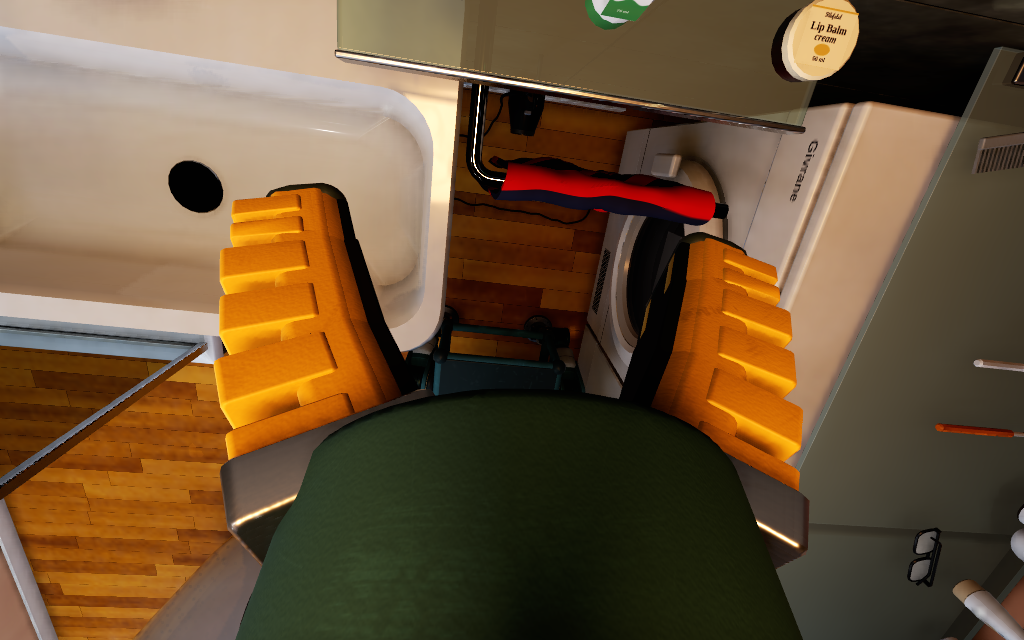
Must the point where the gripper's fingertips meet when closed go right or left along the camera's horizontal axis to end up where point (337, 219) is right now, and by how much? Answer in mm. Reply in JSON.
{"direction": "left", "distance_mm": 40}

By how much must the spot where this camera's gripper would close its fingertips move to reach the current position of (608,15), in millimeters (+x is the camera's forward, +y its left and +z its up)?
(140, -58, 171)

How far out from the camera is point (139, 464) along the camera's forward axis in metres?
1.566

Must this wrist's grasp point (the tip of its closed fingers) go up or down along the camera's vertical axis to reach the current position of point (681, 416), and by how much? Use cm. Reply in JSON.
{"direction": "down", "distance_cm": 3.0}

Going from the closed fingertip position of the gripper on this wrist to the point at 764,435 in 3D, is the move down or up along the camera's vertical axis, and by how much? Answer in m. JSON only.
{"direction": "down", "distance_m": 0.033}

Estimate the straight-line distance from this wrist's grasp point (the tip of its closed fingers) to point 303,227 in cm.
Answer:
5.3

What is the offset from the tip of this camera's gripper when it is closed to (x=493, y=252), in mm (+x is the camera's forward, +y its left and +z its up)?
(1233, 59, 201)

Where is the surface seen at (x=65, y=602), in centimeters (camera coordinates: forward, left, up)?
(179.9, 188.8, -119.5)

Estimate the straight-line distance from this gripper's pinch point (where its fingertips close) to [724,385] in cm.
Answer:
6.2

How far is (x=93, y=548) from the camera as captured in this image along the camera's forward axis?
66.91 inches

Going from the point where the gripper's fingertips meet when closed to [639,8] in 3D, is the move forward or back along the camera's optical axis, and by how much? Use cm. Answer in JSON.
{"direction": "forward", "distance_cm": 12.7}

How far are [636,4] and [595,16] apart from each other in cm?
4.3

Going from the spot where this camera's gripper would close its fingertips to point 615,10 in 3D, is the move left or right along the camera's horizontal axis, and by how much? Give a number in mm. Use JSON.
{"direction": "right", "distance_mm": 61}

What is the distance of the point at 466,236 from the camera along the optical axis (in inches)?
52.22

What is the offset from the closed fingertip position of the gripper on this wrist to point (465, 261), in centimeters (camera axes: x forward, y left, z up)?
(123.8, 14.8, 17.3)

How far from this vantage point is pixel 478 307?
1.416 metres

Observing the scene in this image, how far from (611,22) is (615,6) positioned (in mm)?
24

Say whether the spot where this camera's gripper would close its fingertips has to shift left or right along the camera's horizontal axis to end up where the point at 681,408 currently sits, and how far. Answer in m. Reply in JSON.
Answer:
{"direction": "right", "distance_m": 0.028}

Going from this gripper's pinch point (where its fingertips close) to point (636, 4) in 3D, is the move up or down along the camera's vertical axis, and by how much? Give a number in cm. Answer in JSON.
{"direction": "up", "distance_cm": 16.5}
